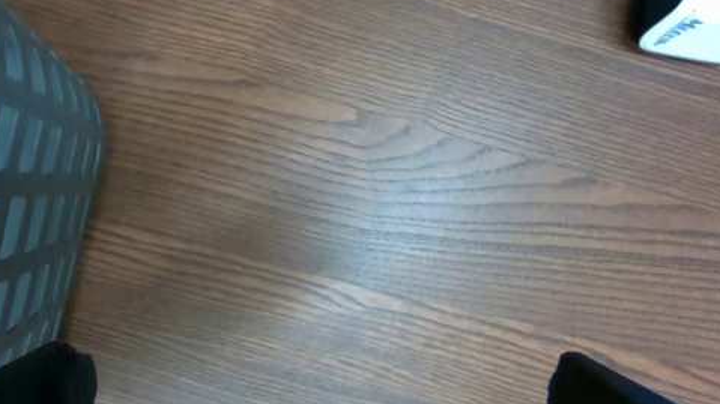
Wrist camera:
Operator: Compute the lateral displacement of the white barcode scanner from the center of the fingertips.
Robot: 25.5 centimeters right.
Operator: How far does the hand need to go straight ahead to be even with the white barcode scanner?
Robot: 25.9 centimeters.
